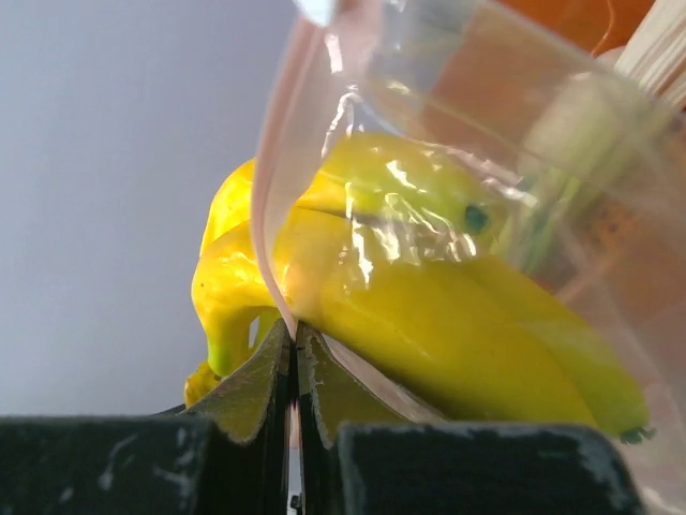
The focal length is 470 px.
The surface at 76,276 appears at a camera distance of 27.5 inches.
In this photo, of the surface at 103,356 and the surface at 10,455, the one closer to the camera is the surface at 10,455.
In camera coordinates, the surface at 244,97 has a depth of 29.6 inches.
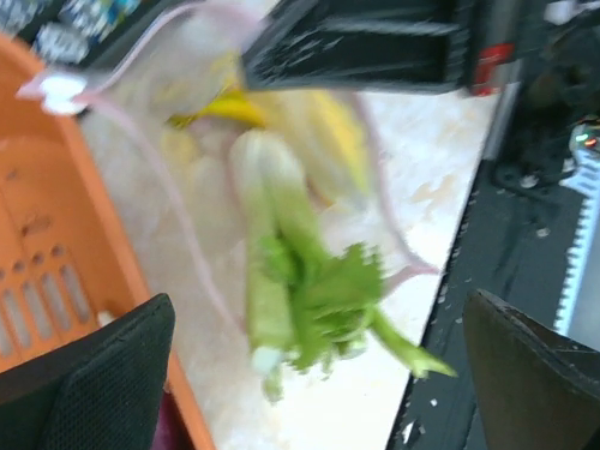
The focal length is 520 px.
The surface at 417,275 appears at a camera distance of 19.0 inches.
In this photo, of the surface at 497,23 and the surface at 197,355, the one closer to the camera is the surface at 497,23.
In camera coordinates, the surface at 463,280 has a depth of 19.0 inches.
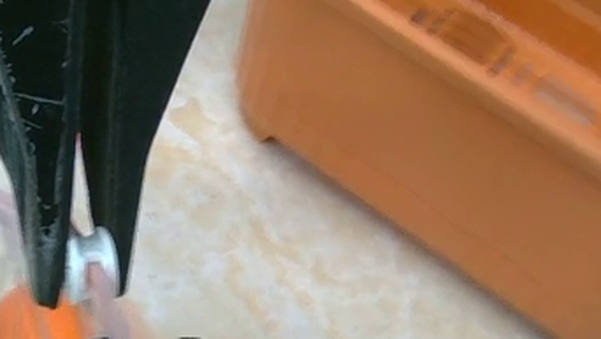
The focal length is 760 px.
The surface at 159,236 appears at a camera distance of 19.3 inches.
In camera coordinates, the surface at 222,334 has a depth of 18.1 inches.
